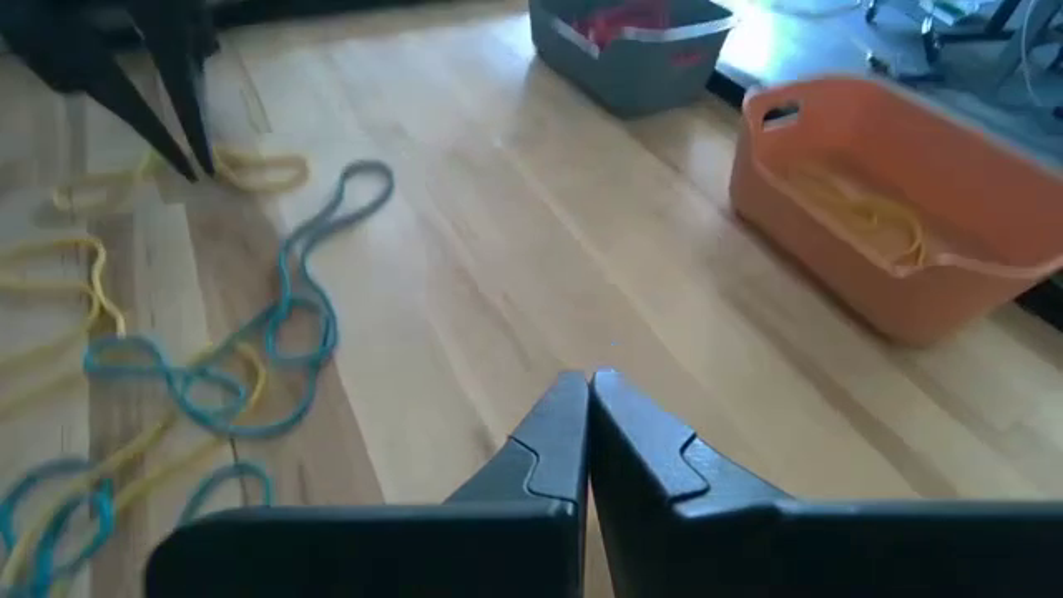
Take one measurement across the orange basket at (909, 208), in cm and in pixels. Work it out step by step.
Physical size ≈ 13.7 cm
Edge pixels: (743, 129), (1030, 285)
Apparent size = √((1030 - 743)² + (285 - 129)²) = 327 px
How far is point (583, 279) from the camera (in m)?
0.27
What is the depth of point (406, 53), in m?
0.42
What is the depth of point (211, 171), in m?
0.26
